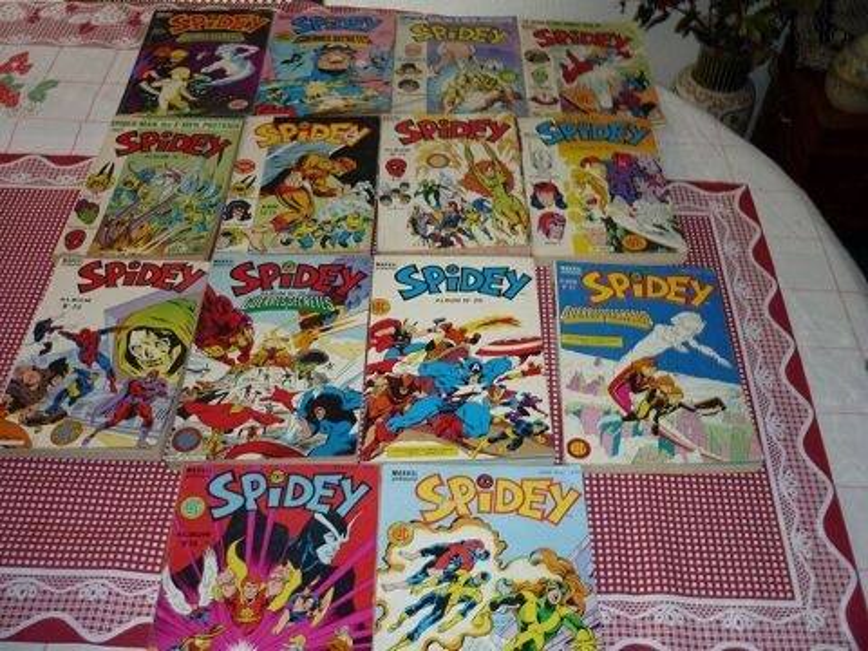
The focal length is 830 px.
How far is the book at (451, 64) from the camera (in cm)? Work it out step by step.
Edge pixels: (393, 69), (522, 68)
Actual size ≈ 17.7 cm
Apparent size = √((522 − 393)² + (69 − 68)²) = 129 px
Depth = focal length × actual size / apparent size = 830 × 17.7 / 129 = 113.9 cm
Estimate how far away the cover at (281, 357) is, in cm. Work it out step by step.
Edge pixels: (268, 254), (268, 458)
Actual size ≈ 19.9 cm
Apparent size = 458 − 254 = 204 px
Depth = focal length × actual size / apparent size = 830 × 19.9 / 204 = 81.0 cm
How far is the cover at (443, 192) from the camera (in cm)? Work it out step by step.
Edge pixels: (376, 191), (524, 191)
Actual size ≈ 17.5 cm
Apparent size = 524 − 376 = 148 px
Depth = focal length × actual size / apparent size = 830 × 17.5 / 148 = 98.1 cm
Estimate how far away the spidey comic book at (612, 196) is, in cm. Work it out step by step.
Edge pixels: (519, 121), (683, 257)
Actual size ≈ 25.1 cm
Apparent size = √((683 − 519)² + (257 − 121)²) = 213 px
Depth = focal length × actual size / apparent size = 830 × 25.1 / 213 = 97.8 cm
